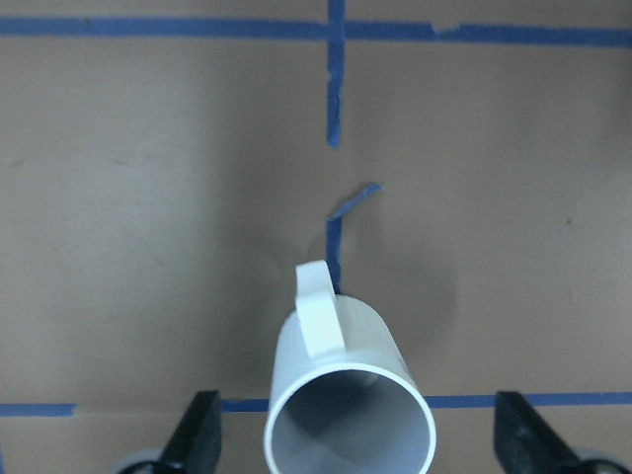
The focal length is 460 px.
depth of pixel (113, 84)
About 262 mm
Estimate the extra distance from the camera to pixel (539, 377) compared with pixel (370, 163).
About 44 mm
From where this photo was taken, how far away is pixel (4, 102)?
About 262 mm
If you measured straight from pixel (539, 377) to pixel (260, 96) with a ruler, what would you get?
About 270 mm
